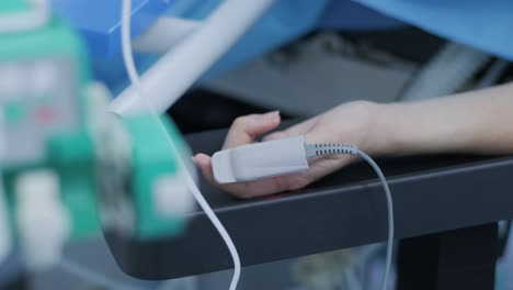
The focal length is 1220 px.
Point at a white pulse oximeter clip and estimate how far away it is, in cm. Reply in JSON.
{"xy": [260, 160], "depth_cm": 77.2}
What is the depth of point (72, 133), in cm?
56.8
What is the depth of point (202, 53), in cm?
89.3
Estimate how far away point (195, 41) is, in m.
0.897
